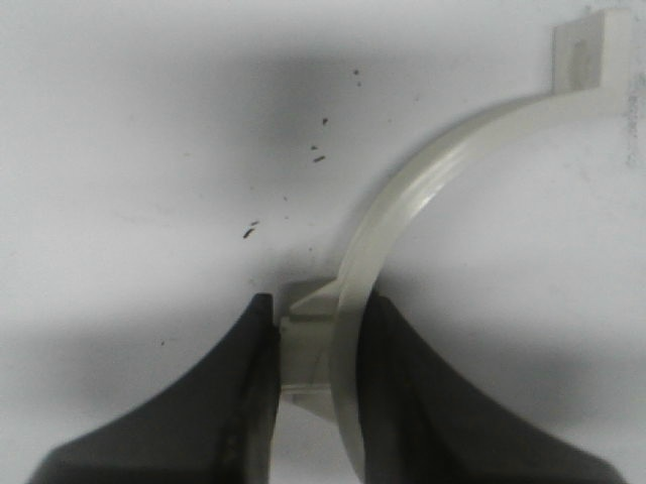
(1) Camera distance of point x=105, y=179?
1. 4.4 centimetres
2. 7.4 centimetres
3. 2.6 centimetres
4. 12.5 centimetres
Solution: 4.
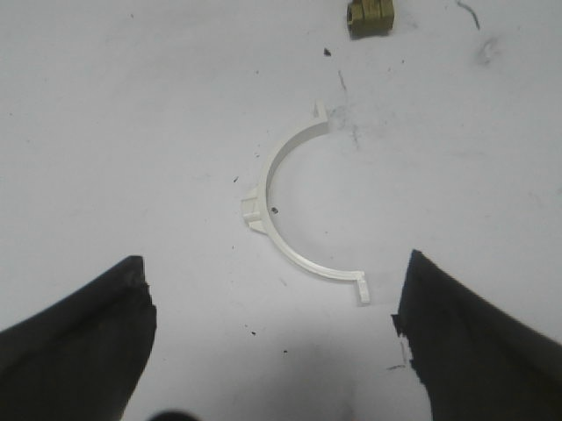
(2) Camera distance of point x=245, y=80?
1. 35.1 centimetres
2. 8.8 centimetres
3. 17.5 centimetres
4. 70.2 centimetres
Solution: 1.
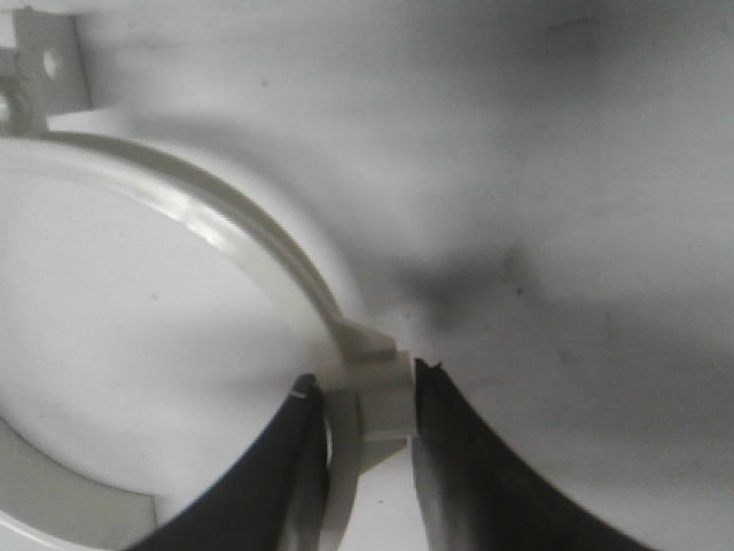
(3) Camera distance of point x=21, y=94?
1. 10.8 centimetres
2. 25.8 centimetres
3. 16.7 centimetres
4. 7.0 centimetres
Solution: 1.
